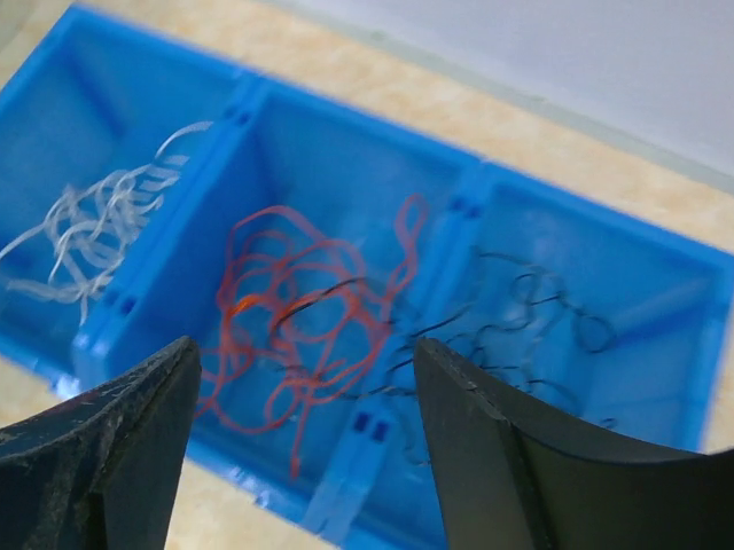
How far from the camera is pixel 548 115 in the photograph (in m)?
0.472

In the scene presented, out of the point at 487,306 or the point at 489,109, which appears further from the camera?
the point at 489,109

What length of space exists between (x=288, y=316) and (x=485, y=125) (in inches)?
9.58

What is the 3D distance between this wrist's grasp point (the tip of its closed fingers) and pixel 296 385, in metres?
0.221

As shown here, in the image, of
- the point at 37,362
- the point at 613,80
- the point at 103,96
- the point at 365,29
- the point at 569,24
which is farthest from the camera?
the point at 365,29

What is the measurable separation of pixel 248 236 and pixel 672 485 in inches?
14.01

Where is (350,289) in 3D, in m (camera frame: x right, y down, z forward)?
(-0.014, 0.011, 0.385)

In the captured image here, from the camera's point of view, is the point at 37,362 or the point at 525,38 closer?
the point at 37,362

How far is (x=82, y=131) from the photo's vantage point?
14.56 inches

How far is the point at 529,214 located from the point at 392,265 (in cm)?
11.5

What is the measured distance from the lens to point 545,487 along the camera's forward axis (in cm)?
6.9

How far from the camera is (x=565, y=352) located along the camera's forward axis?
0.379 metres

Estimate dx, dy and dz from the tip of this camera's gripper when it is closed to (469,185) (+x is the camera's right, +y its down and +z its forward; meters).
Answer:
(0.077, -0.074, 0.150)

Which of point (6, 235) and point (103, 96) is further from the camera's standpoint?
point (103, 96)

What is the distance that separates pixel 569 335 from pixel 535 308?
0.031m

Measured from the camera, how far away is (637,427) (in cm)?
29.9

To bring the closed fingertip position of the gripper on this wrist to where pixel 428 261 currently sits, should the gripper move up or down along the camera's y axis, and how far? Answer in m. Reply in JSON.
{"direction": "up", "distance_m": 0.029}

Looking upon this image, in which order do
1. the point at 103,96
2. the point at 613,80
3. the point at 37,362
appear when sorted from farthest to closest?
the point at 613,80
the point at 103,96
the point at 37,362

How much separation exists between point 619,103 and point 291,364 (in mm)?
362

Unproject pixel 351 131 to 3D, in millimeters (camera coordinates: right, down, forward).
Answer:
(-10, -91, 316)

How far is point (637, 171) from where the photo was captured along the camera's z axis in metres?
0.442

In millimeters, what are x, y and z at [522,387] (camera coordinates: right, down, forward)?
(111, 82, 367)

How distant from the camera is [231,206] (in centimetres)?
32.7

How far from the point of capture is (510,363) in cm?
37.2

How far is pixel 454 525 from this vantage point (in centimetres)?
11.1

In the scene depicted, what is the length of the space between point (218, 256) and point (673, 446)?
11.34 inches

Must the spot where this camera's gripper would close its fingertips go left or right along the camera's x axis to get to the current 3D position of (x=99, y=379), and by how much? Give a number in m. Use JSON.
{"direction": "left", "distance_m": 0.132}
